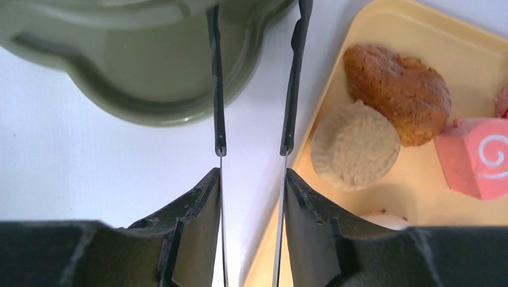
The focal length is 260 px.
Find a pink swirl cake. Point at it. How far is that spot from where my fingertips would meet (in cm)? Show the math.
Where the fingertips would meet: pixel (253, 173), depth ≈ 14.9 cm
Pink swirl cake: pixel (471, 140), depth ≈ 18.6 cm
Forward = object depth - fingertip depth = 18.6 - 14.9 = 3.7 cm
Right of the fingertips ≈ 15.9 cm
Down from the fingertips ≈ -1.9 cm
Total distance = sqrt(forward^2 + right^2 + down^2) = sqrt(3.7^2 + 15.9^2 + (-1.9)^2) = 16.4 cm
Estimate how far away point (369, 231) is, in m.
0.065
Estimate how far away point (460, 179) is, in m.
0.205
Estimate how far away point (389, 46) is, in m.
0.215
